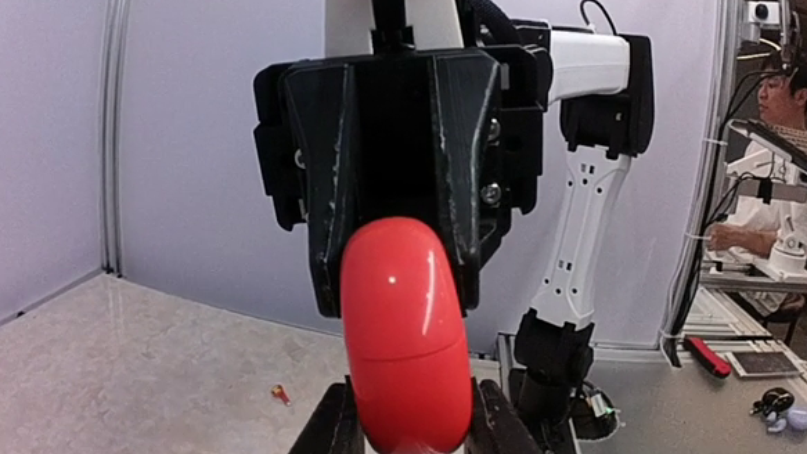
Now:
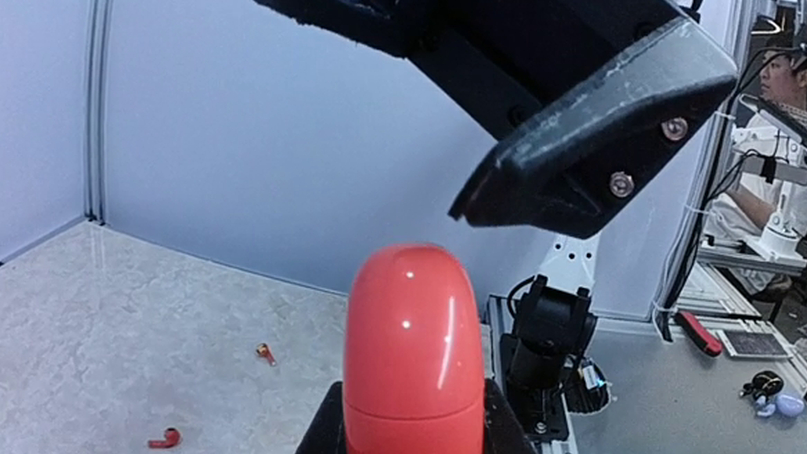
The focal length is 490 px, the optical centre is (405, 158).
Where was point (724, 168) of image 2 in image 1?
[720, 193]
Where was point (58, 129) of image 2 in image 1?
[75, 185]
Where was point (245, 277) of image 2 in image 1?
[260, 324]
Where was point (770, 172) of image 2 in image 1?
[766, 193]
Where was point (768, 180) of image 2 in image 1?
[766, 201]
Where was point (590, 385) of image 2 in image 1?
[598, 413]
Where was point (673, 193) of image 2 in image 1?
[671, 222]
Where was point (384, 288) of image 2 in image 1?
moved
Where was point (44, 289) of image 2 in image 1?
[65, 337]
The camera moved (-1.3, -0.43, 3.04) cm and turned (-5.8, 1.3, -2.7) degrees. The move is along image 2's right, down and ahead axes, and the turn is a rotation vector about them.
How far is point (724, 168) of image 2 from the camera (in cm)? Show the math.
In image 1: (720, 193)
Lens distortion: too large to triangulate
Estimated depth ≈ 64.0 cm
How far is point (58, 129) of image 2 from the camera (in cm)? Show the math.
In image 1: (75, 185)
Lens distortion: too large to triangulate
Estimated depth ≈ 68.4 cm
